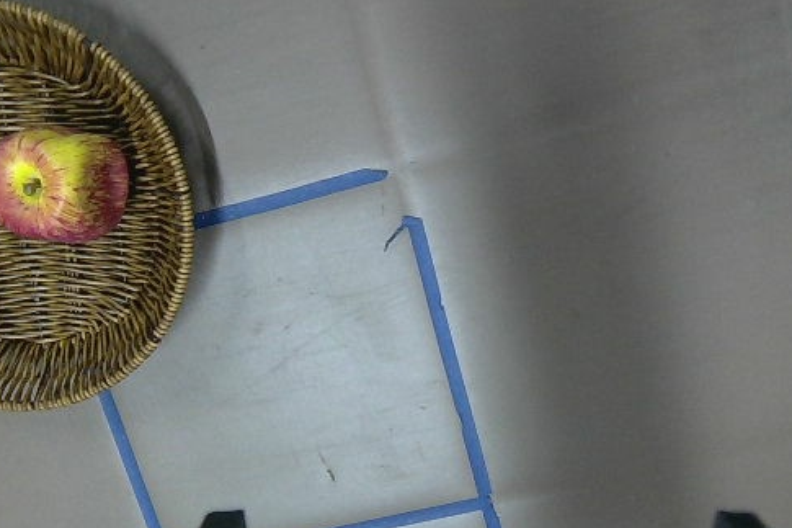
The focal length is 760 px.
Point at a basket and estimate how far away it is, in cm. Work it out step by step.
Position in the image: (177, 219)
Edges: (34, 8), (34, 409)
Size in pixels = 409 - 8 = 401 px
Actual size: about 24.2 cm
Depth = focal length * actual size / size in pixels = 760 * 24.2 / 401 = 45.9 cm
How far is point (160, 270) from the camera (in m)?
0.477
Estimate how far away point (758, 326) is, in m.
0.481
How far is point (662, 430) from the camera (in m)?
0.502
